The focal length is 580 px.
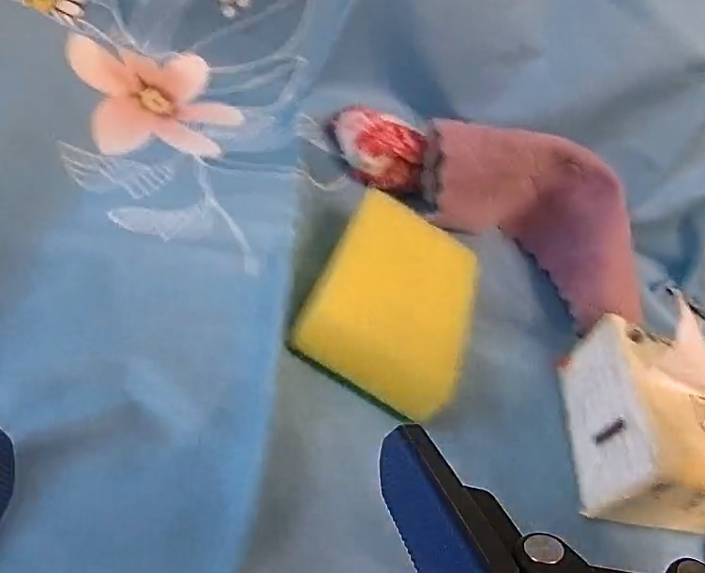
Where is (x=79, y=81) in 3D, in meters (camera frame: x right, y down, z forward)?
(-0.140, -0.111, 0.267)

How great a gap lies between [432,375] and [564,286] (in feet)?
0.512

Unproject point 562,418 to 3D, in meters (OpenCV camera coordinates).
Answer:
(0.110, 0.066, 0.277)

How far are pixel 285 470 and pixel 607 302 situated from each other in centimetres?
21.7

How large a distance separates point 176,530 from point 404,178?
8.76 inches

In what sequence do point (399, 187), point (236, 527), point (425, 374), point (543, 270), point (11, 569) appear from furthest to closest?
point (543, 270) > point (399, 187) > point (425, 374) > point (236, 527) > point (11, 569)

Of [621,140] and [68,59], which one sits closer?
[68,59]

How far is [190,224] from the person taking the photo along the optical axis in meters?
0.237

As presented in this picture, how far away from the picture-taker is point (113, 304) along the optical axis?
19.9cm

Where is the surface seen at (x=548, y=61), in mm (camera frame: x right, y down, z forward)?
(138, -145, 351)

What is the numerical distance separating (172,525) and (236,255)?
0.115m

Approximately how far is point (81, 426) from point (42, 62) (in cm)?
19.6

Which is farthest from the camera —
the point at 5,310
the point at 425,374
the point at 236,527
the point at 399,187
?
the point at 399,187

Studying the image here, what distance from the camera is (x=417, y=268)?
0.797 ft

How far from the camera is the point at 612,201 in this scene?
0.327 meters

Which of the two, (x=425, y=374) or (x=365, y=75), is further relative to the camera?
(x=365, y=75)

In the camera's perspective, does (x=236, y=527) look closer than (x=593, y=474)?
Yes

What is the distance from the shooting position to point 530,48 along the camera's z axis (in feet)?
1.137

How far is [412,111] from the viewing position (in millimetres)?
380

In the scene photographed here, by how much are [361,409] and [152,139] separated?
179mm

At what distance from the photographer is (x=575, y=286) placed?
0.325m

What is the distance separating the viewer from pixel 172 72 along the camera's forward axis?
325 mm

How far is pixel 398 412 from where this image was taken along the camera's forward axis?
0.743ft
